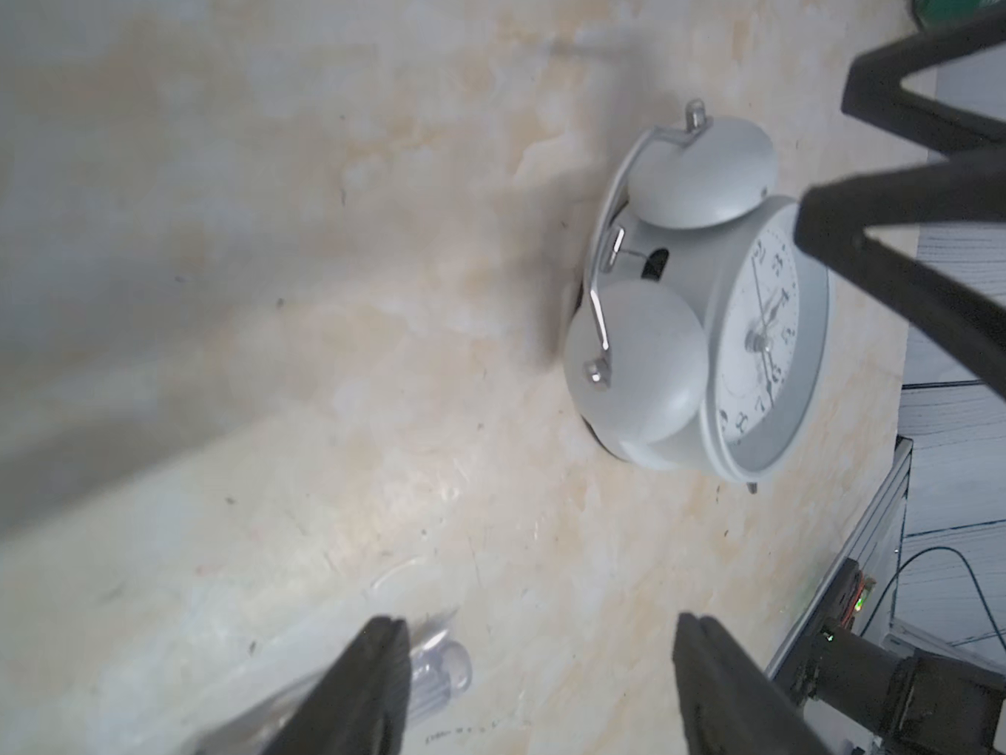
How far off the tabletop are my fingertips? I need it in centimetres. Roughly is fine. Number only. 6
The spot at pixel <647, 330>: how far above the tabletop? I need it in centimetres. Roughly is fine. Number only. 4
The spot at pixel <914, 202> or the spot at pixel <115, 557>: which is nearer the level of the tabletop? spot at pixel <115, 557>
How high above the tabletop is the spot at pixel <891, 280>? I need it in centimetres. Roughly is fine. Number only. 10
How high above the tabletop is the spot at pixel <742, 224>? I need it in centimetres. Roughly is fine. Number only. 5
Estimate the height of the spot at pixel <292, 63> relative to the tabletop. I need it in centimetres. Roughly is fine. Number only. 0
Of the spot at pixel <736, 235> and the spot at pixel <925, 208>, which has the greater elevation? spot at pixel <925, 208>
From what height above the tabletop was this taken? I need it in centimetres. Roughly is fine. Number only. 12
